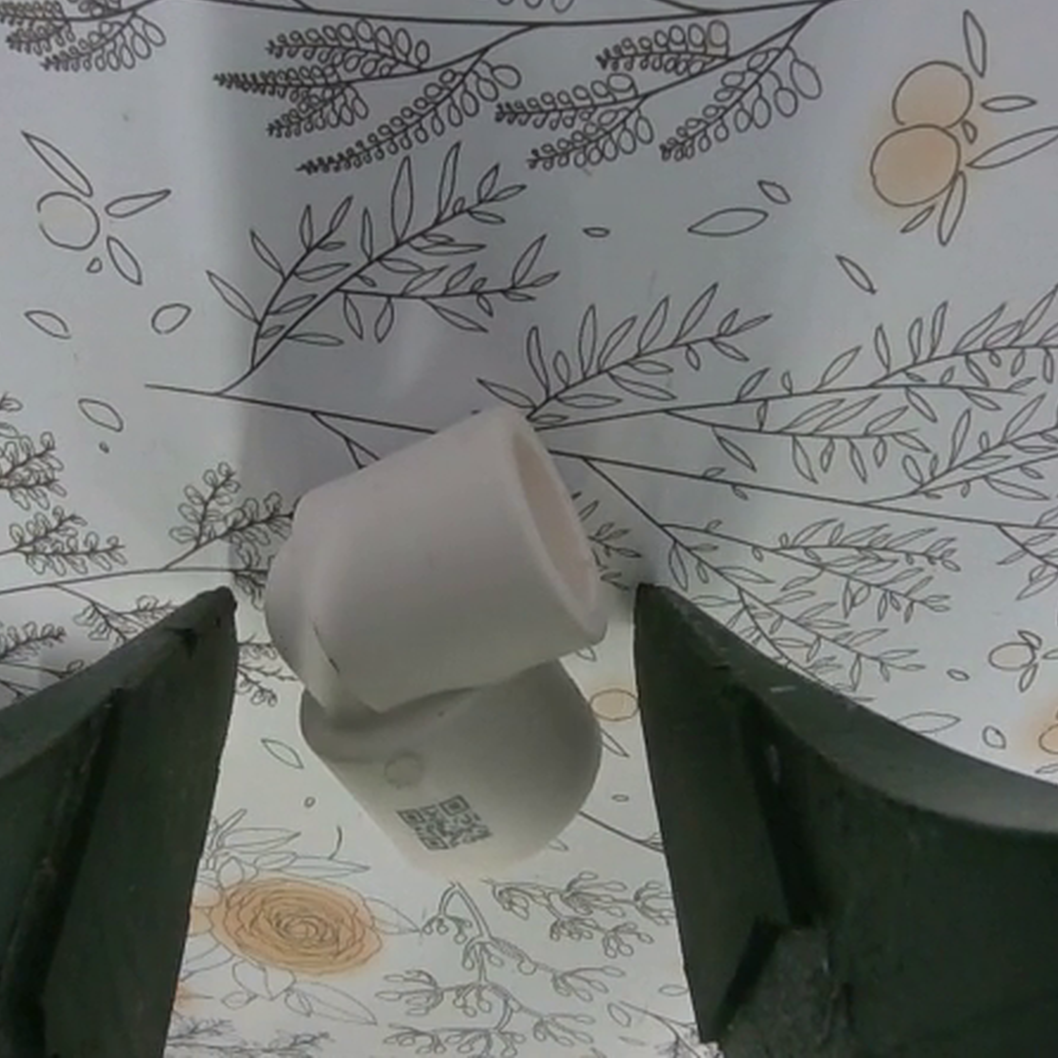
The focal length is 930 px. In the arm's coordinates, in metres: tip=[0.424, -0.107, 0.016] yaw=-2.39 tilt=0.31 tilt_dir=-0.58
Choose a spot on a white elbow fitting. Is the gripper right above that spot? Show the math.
White elbow fitting: at (435, 582)
Where the gripper would land: (433, 614)
Offset right in the picture ≈ 0.003 m
Offset up in the picture ≈ 0.028 m
Picture right, in the arm's axes = (cos(yaw), sin(yaw)) = (cos(-2.39), sin(-2.39)) = (-0.731, -0.683)
Picture up, in the arm's axes = (-sin(yaw), cos(yaw)) = (0.683, -0.731)
Move = offset right × picture right + offset up × picture up = 0.003 × (-0.731, -0.683) + 0.028 × (0.683, -0.731) = (0.017, -0.023) m
New position = tip + move = (0.424, -0.107) + (0.017, -0.023) = (0.441, -0.130) m
Length of the move = √(0.017² + (-0.023)²) = 0.029 m
Lined up (within 0.02 m)? 0.029 ≥ 0.02, so no
